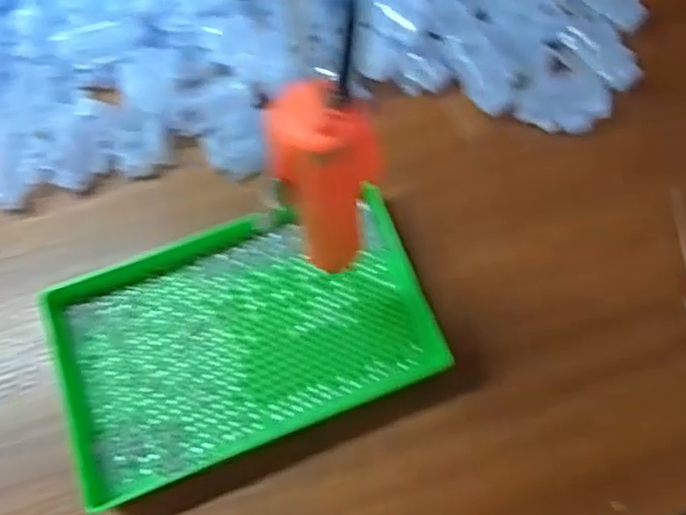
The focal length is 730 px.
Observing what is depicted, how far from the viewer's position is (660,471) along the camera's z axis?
503mm

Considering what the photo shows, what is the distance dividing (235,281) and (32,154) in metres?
0.18

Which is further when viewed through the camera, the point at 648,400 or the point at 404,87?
the point at 404,87

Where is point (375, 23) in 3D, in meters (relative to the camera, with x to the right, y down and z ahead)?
(0.025, -0.186, 0.553)

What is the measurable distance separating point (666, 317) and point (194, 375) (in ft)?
1.08

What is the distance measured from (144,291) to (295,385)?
12.6 cm

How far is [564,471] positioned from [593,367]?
73 millimetres

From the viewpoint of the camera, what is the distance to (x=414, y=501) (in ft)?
1.65

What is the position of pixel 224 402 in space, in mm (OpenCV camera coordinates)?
(-79, 92, 500)

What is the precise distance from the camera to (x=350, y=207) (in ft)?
1.17

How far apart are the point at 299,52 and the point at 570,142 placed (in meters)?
0.22

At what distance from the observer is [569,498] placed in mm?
507

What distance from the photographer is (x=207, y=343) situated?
20.11 inches

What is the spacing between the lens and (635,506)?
0.50 m

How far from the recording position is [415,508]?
0.50 meters

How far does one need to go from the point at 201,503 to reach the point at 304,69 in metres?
0.32

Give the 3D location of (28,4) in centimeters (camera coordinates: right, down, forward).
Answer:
(-24.4, -19.7, 54.0)

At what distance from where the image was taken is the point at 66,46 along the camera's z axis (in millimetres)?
546

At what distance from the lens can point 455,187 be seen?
22.04 inches

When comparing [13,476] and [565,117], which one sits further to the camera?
[565,117]
